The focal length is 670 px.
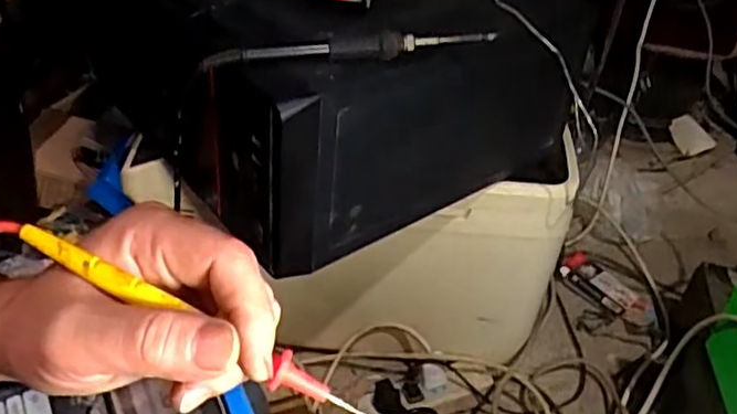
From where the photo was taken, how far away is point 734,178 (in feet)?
4.231

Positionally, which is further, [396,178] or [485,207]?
[485,207]

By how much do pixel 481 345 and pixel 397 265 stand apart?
0.150 m

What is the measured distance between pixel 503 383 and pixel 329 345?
221mm

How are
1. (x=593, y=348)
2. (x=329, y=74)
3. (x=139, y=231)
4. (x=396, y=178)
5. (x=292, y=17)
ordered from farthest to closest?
(x=593, y=348)
(x=396, y=178)
(x=292, y=17)
(x=329, y=74)
(x=139, y=231)

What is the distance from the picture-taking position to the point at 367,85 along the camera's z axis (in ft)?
1.607

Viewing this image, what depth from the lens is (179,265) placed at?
0.788 feet

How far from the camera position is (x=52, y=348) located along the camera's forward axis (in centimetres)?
22.4

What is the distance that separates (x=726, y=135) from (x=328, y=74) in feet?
3.827

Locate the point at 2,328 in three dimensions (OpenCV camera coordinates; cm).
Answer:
(-14.0, 4.6, 25.6)

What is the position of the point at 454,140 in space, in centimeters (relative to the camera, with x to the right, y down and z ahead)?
(7.7, -6.0, 59.5)

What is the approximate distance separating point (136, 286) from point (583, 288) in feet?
2.960

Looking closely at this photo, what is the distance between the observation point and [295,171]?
467mm

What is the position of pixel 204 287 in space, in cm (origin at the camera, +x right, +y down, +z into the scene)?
(-5.9, 2.9, 24.2)

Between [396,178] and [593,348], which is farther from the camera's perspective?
[593,348]

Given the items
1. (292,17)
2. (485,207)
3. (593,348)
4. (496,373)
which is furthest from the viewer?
(593,348)

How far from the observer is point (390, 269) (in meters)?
0.790

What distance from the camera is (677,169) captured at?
132.9 cm

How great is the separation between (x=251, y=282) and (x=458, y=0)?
48.4cm

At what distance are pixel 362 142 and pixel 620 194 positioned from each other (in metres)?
0.844

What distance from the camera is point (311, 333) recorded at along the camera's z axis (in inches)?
34.20

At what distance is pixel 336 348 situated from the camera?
34.34 inches
